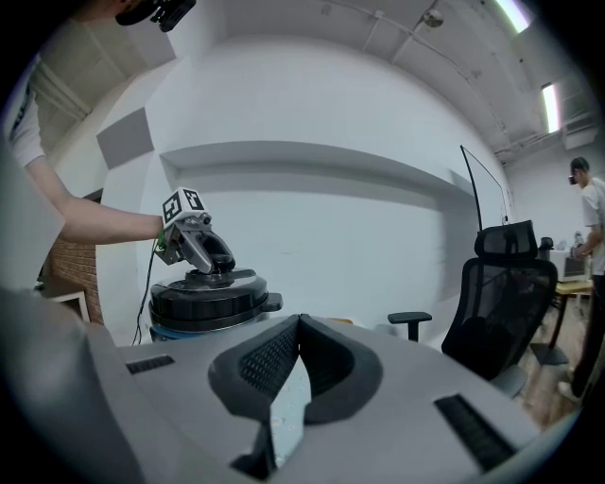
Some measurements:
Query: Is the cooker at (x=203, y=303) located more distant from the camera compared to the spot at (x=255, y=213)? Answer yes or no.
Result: No.
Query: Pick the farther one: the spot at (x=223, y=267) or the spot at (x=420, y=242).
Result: The spot at (x=420, y=242).
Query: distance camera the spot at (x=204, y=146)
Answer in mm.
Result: 444mm.
